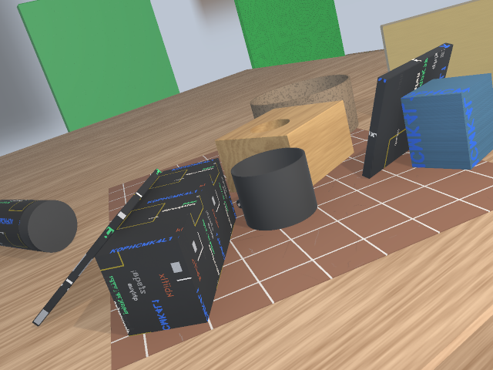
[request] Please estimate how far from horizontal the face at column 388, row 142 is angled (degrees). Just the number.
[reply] 68
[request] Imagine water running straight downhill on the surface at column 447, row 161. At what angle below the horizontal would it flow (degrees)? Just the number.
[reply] 90
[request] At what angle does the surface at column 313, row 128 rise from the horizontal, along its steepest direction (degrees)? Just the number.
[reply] 90
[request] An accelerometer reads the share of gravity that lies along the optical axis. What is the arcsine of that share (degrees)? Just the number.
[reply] 18
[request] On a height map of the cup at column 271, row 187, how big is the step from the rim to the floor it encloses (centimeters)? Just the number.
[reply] 3.6
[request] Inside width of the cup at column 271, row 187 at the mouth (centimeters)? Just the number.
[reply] 5.3
